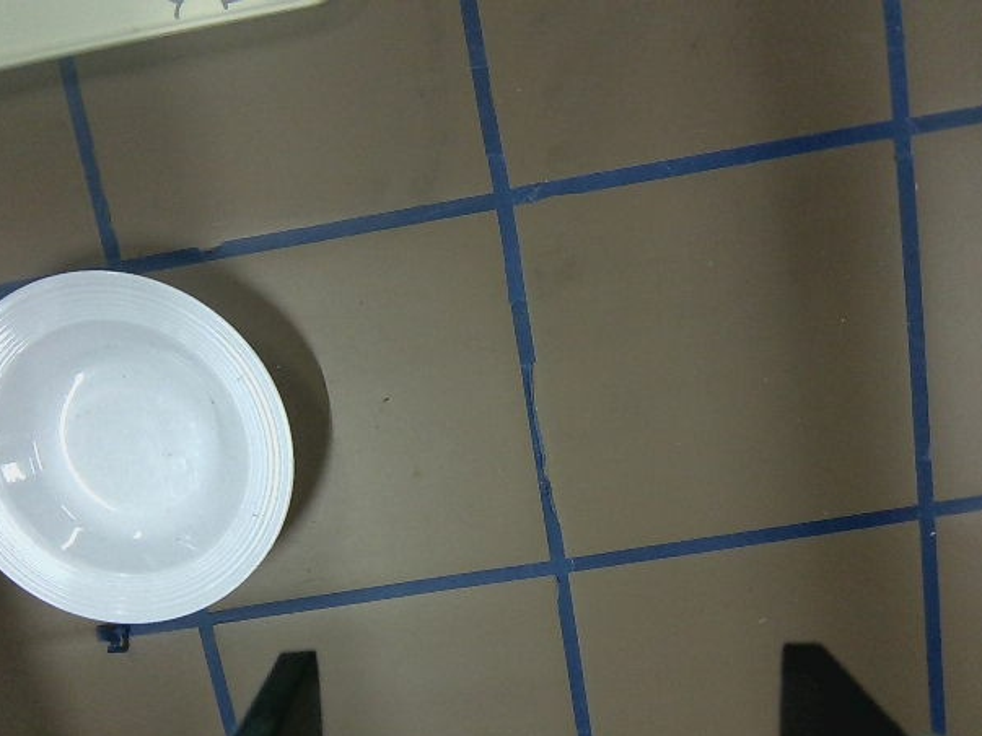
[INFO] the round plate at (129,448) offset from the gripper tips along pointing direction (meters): 0.326
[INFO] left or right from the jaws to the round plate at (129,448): left
